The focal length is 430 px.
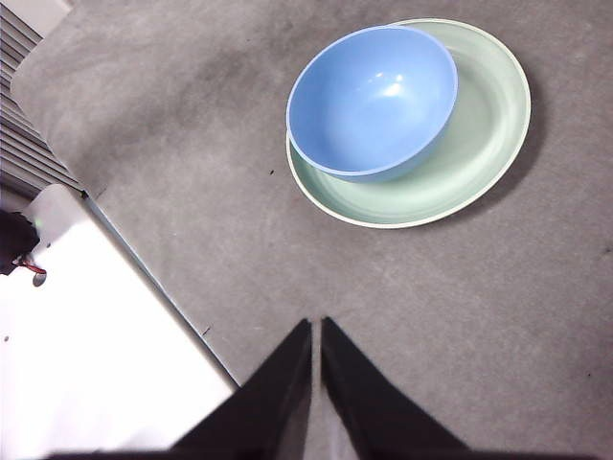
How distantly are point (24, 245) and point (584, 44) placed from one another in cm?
58.0

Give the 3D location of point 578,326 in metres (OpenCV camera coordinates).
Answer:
(0.173, 0.064, 0.284)

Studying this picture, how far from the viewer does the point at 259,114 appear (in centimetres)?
44.9

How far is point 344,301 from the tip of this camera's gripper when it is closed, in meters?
0.23

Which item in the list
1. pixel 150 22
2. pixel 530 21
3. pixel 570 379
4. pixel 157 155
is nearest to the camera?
pixel 570 379

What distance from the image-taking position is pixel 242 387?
0.09m

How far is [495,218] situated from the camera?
1.078 feet

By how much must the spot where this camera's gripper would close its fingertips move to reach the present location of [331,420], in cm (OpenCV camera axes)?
(1.2, 11.0, 19.2)

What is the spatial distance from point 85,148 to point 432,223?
42.0cm

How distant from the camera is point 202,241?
41.3cm

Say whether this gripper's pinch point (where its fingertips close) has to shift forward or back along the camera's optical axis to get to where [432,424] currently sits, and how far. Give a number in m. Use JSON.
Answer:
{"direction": "back", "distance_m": 0.050}

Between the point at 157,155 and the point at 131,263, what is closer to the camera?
the point at 131,263

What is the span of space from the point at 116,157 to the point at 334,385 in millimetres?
481

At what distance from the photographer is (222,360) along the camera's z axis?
36.1 cm

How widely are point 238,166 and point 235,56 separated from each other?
147 mm

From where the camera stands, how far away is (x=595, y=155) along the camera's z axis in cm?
32.1

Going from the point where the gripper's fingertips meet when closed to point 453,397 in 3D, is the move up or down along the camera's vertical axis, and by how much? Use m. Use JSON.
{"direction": "down", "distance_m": 0.085}

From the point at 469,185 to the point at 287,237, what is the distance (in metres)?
0.16

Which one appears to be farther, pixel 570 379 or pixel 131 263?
pixel 131 263

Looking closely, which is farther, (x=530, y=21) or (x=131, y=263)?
(x=131, y=263)

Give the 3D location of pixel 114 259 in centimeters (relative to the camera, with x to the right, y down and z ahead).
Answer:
(-20.3, 3.1, 44.1)

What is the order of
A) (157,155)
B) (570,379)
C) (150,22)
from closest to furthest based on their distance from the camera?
1. (570,379)
2. (157,155)
3. (150,22)

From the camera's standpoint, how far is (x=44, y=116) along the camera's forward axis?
1.893 ft

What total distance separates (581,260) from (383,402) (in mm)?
278

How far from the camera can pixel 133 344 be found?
39.5cm

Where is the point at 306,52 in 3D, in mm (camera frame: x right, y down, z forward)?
(-9, -187, 458)

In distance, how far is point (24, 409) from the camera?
1.353 feet
